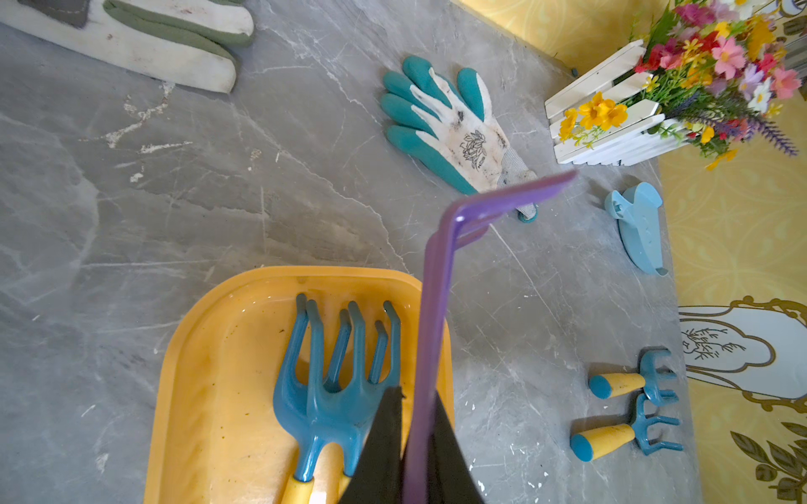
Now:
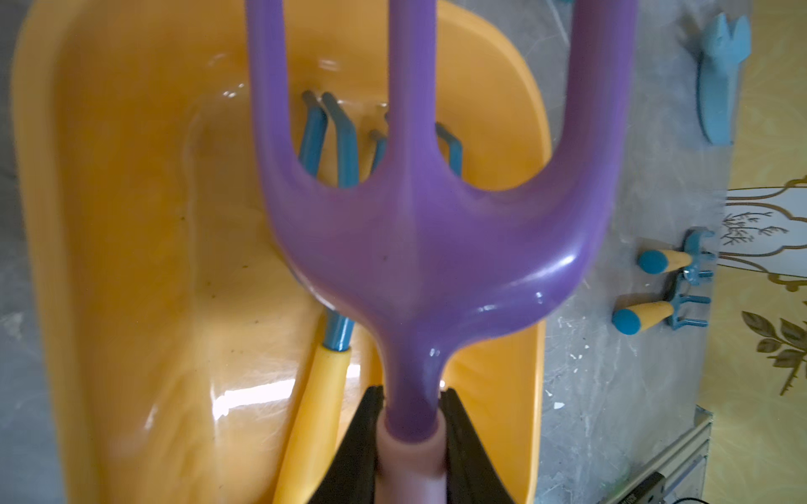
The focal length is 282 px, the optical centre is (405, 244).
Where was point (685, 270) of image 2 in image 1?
[645, 391]
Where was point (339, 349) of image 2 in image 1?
[304, 480]
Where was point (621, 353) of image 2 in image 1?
[589, 481]
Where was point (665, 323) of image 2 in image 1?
[634, 447]
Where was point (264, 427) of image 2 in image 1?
out of view
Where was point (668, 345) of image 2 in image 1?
[647, 470]
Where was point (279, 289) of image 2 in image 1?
[268, 429]
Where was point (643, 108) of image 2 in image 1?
[568, 257]
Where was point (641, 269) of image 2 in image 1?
[592, 393]
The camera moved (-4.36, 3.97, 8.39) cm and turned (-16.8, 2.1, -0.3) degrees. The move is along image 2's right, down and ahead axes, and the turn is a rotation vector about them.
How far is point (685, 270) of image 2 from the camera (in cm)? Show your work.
Same point in image 1: (645, 391)
Lens distortion: small, but non-square pixels can throw off triangulation
Estimated depth ≈ 37.2 cm
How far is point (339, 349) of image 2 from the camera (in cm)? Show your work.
Same point in image 1: (304, 480)
Lens distortion: small, but non-square pixels can throw off triangulation
Estimated depth ≈ 13.9 cm
